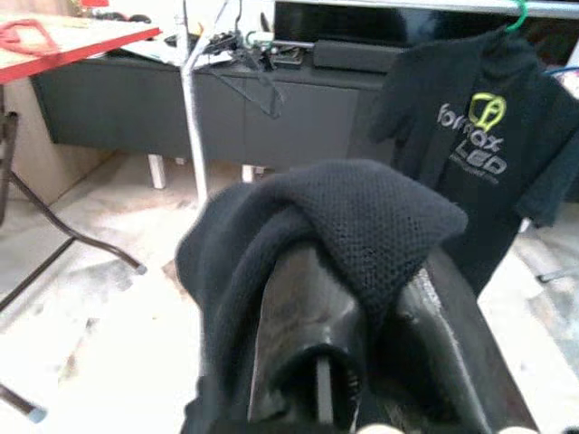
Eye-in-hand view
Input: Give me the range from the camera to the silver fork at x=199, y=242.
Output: This image doesn't seem to have a silver fork in it.
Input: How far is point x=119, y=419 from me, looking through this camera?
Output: 797 millimeters
